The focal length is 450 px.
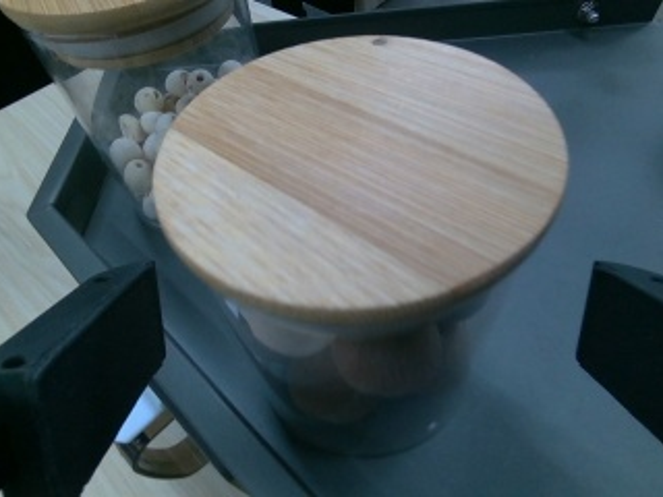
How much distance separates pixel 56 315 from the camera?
7.1 centimetres

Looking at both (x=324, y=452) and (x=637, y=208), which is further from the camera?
(x=637, y=208)

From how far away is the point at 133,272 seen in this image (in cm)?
8.5

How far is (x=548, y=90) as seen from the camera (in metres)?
0.23

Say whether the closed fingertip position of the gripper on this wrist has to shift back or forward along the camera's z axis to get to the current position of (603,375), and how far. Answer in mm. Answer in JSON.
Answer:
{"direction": "back", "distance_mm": 22}

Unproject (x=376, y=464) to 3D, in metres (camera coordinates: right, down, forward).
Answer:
(0.013, 0.061, 0.127)

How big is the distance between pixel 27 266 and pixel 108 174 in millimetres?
196

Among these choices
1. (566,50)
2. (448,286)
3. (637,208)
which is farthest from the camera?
(566,50)

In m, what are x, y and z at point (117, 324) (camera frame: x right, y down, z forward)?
(-0.037, 0.013, 0.078)

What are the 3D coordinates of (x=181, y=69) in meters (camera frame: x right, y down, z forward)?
(-0.046, -0.055, 0.137)

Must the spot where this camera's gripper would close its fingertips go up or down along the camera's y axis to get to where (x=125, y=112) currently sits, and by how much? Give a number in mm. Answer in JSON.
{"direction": "up", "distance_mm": 51}

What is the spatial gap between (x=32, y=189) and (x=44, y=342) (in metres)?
0.41

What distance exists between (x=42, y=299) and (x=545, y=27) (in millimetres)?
376

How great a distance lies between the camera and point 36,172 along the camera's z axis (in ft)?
1.36

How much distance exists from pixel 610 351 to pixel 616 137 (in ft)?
0.51

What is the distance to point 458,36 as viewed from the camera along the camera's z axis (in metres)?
0.26

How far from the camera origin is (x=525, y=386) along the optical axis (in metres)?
0.14

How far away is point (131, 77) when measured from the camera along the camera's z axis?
13.5 centimetres

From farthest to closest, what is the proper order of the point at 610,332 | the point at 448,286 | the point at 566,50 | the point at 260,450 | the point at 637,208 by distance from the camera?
the point at 566,50 > the point at 637,208 > the point at 260,450 > the point at 610,332 > the point at 448,286

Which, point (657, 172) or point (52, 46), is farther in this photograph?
point (657, 172)

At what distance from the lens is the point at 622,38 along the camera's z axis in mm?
247

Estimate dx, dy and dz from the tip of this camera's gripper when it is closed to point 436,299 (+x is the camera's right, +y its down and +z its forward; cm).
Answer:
(0.7, 0.1, -4.6)

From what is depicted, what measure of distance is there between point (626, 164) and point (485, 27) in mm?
117

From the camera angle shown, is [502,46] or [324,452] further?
[502,46]

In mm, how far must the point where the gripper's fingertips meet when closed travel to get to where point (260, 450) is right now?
53

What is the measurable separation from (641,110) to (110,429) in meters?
0.25

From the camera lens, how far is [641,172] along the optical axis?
191mm
